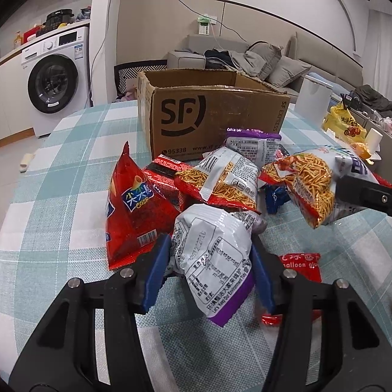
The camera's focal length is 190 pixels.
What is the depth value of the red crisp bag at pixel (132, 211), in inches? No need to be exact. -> 7 in
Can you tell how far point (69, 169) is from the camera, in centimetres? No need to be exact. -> 29 cm
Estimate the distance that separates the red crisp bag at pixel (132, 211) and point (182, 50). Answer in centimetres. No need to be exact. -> 255 cm
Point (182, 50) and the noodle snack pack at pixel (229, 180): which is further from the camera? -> Point (182, 50)
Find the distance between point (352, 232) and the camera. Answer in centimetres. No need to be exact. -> 23 cm
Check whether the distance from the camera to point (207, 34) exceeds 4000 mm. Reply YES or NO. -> NO
